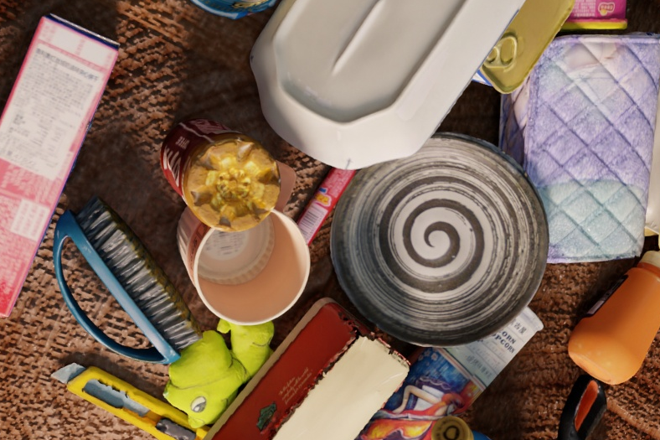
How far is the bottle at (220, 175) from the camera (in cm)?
52.0
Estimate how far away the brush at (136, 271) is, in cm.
58.1
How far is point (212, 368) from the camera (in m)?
0.617
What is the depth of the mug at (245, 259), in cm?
57.4
